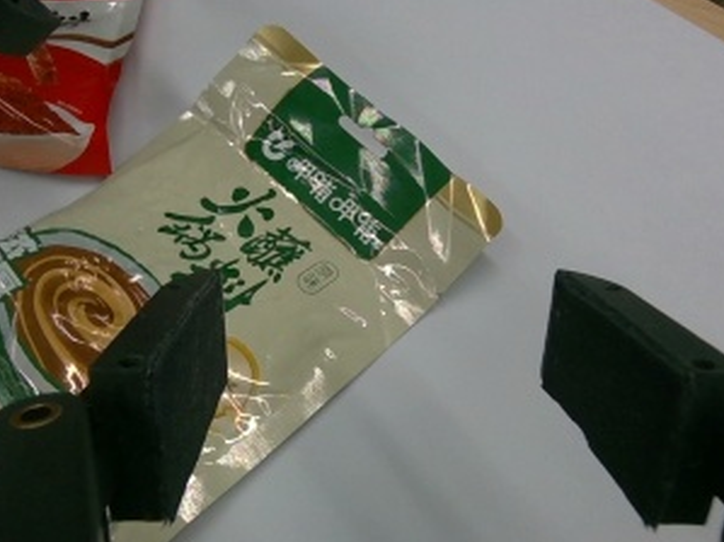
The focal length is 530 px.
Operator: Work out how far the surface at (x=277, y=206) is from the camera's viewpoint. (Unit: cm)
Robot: That's 20.1 cm.
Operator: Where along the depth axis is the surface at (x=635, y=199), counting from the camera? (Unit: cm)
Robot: Roughly 23.7 cm from the viewpoint.
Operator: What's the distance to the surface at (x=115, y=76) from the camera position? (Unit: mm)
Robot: I'd estimate 221 mm.
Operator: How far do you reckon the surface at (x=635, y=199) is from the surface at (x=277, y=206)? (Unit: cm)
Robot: 15.8 cm or so.
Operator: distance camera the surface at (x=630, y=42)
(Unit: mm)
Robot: About 309 mm from the camera.
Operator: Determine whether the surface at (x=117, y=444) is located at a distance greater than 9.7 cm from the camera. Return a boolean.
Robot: False
